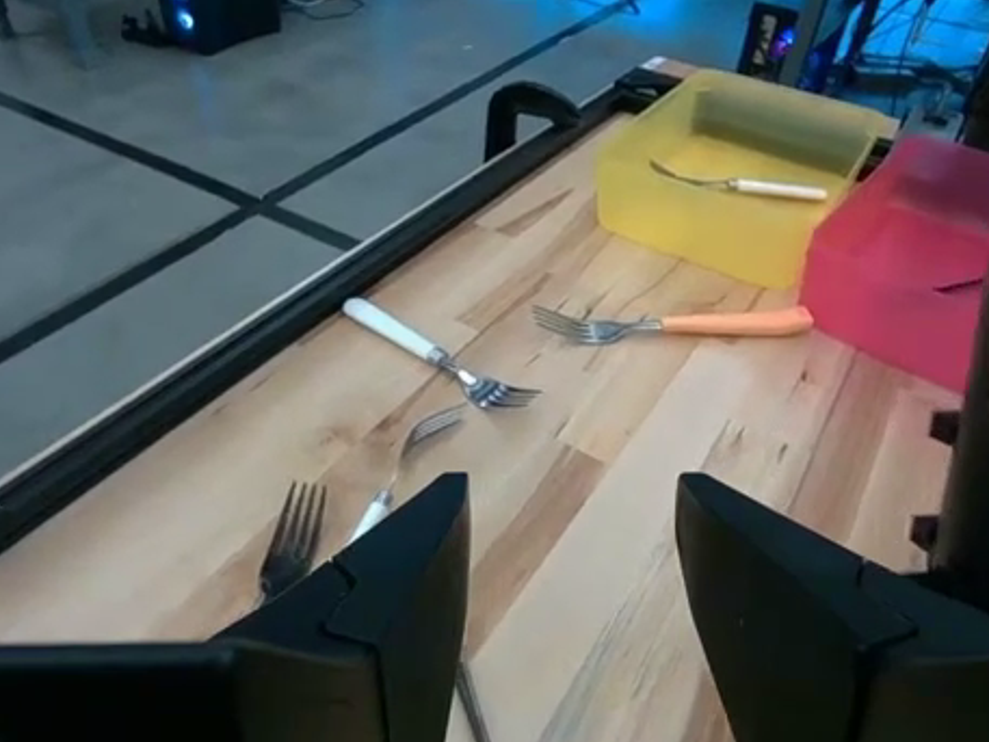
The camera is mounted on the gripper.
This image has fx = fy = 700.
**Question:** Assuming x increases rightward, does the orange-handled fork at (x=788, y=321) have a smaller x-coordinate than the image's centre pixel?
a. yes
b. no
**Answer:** b

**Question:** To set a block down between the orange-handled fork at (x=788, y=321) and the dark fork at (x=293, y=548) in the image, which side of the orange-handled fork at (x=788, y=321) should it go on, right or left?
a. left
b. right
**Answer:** a

